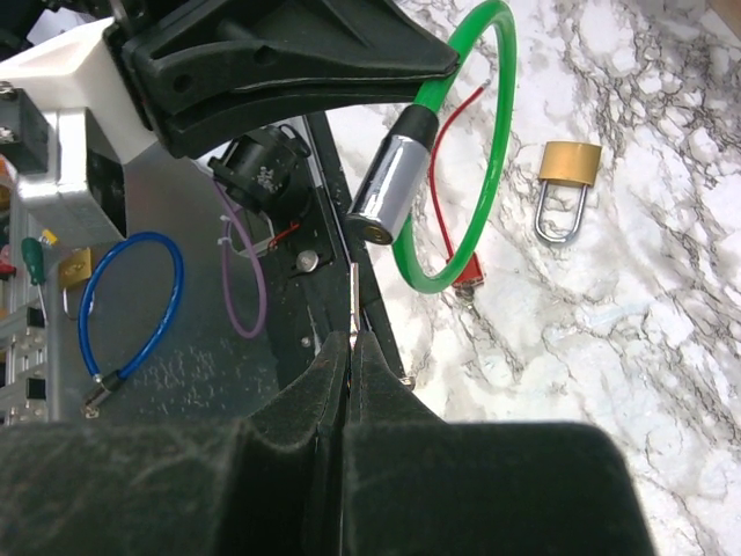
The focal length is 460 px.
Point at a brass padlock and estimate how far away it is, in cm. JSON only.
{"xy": [570, 165], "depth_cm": 47.8}
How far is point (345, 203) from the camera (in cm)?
58.7
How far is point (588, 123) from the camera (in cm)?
50.3
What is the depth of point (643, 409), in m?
0.410
